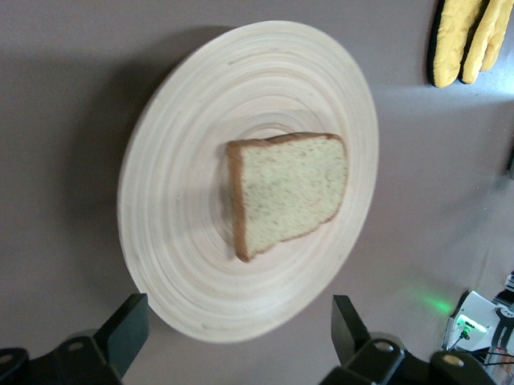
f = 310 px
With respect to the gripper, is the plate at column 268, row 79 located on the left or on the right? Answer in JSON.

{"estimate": "right"}

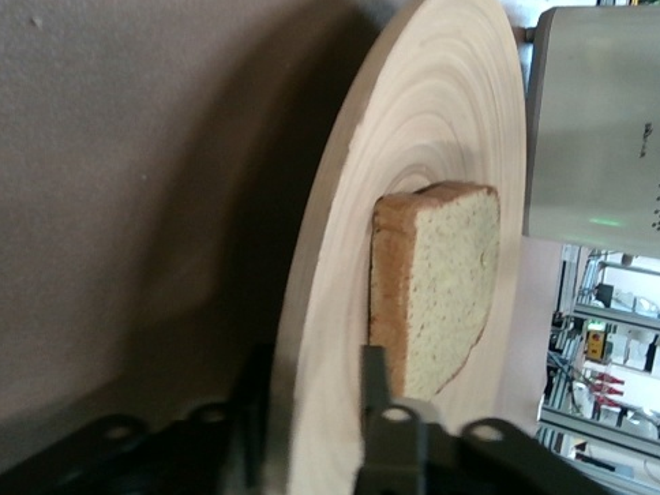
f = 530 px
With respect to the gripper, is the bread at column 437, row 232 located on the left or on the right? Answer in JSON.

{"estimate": "right"}

